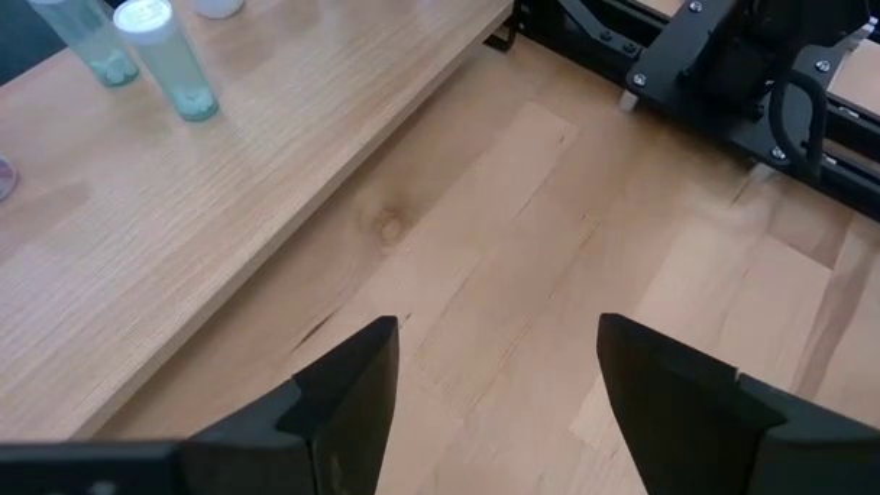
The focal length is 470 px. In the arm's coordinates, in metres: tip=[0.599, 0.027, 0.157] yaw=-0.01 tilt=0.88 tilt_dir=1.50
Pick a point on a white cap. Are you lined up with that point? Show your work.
White cap: pixel (149, 23)
Where the gripper would land if lowered straight down: (466, 441)
Offset right in the picture ≈ -0.159 m
Offset up in the picture ≈ 0.165 m
Picture right, in the arm's axes = (cos(yaw), sin(yaw)) = (cos(-0.01), sin(-0.01)) = (1.000, -0.010)
Picture up, in the arm's axes = (-sin(yaw), cos(yaw)) = (0.010, 1.000)
Move = offset right * picture right + offset up * picture up = -0.159 * (1.000, -0.010) + 0.165 * (0.010, 1.000) = (-0.157, 0.167) m
Target = tip + move = (0.599, 0.027) + (-0.157, 0.167) = (0.442, 0.194) m
Length of the move = sqrt((-0.157)^2 + 0.167^2) = 0.229 m
Lined up (within 0.02 m)? 0.229 >= 0.02, so no
